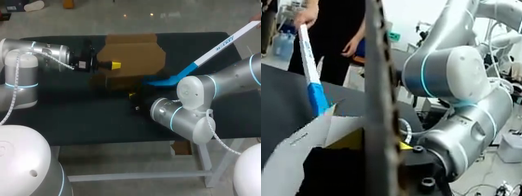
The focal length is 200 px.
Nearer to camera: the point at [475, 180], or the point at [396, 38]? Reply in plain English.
Between the point at [475, 180] and the point at [396, 38], the one closer to the camera is the point at [475, 180].
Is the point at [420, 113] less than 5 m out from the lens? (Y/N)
Y.
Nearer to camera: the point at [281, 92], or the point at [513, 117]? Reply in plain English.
Between the point at [513, 117] and the point at [281, 92], the nearer to the camera turns out to be the point at [281, 92].
